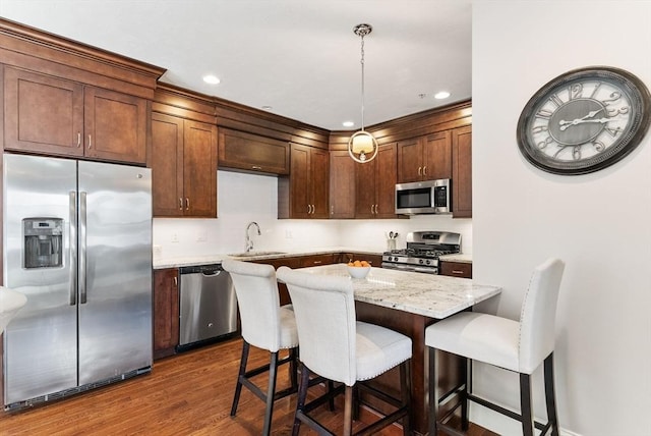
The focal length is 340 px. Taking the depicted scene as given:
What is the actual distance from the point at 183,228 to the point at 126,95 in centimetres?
156

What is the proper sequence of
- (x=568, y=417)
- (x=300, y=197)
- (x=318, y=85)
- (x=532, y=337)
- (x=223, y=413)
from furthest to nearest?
(x=300, y=197)
(x=318, y=85)
(x=223, y=413)
(x=568, y=417)
(x=532, y=337)

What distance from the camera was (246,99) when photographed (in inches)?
149

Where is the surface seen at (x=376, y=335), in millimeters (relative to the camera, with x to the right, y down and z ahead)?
(281, 642, 1858)

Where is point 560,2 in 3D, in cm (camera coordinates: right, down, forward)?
(132, -120, 190)

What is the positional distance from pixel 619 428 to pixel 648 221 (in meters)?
1.06

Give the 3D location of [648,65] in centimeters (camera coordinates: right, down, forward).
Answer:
(156, -73, 164)

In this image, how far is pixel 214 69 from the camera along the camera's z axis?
3.03 m

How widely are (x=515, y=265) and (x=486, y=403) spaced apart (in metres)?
0.82

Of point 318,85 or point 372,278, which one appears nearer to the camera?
point 372,278

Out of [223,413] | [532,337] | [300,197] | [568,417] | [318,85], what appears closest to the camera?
[532,337]

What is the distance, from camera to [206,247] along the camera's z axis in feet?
13.6

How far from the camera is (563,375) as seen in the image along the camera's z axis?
1906 mm

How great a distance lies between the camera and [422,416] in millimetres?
1919

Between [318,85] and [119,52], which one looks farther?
[318,85]

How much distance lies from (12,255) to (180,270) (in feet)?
4.20

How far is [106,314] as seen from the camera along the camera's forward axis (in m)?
2.71

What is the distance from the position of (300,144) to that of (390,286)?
3127 millimetres

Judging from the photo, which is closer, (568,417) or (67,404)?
(568,417)

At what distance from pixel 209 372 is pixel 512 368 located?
2.47 m

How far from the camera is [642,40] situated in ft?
5.44

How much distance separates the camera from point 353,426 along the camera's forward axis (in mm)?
2201

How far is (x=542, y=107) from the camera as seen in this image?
196 centimetres
